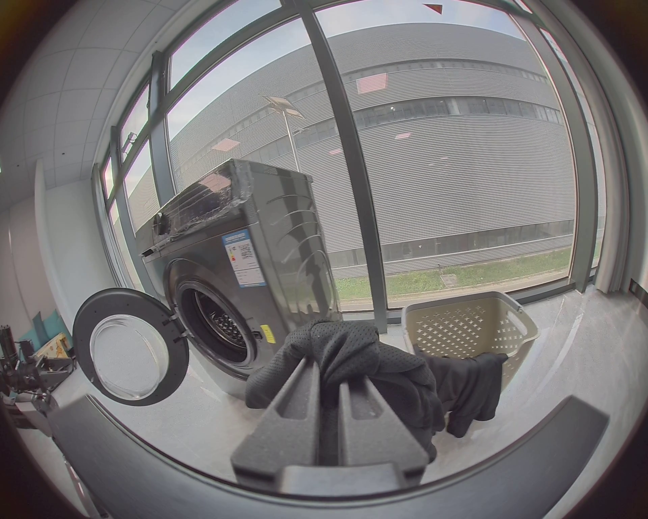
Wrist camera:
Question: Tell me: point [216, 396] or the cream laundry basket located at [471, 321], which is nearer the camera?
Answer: the cream laundry basket located at [471, 321]

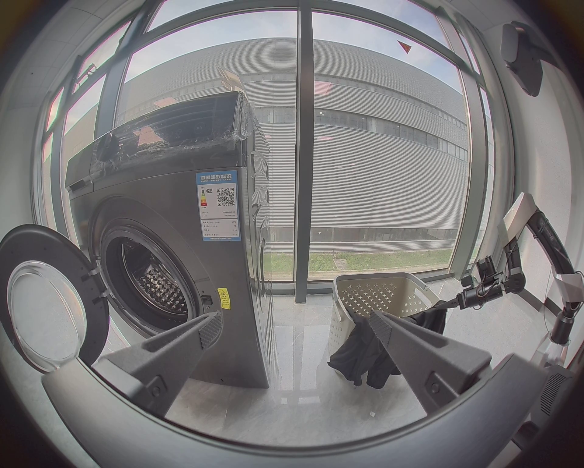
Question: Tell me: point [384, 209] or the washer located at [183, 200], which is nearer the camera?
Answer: the washer located at [183, 200]

